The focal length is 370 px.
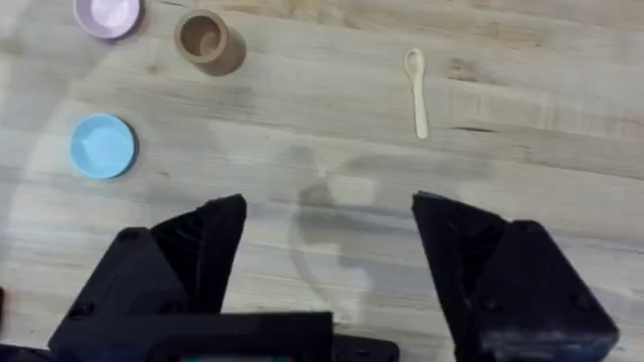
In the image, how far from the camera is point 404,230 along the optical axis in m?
0.463

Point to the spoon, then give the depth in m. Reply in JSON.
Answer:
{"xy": [417, 91], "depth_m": 0.457}

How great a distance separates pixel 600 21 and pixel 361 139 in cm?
33.4

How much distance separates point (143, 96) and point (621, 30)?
1.977 ft

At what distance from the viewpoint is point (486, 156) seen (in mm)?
462

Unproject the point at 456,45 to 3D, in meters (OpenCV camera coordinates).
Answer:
(0.162, -0.163, 0.459)

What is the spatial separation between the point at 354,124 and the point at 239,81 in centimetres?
15.1

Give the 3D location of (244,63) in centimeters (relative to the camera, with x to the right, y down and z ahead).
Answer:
(-10.2, -13.9, 45.6)

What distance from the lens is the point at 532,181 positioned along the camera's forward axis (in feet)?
1.518

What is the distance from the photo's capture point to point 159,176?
1.499 feet

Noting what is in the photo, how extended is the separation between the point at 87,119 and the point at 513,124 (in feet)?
1.719

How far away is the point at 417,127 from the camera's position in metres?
0.459

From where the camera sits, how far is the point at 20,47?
45.1cm

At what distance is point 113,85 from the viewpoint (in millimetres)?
454

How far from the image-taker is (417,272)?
1.522ft
